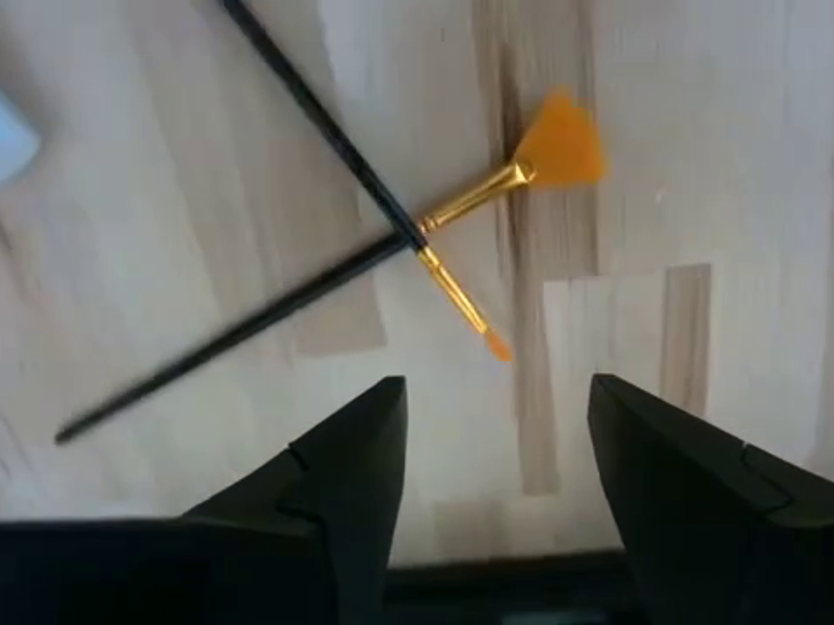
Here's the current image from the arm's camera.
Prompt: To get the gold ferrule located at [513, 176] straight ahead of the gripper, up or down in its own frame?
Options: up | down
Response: up

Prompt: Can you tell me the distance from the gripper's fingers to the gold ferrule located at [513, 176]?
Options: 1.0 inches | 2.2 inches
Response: 2.2 inches

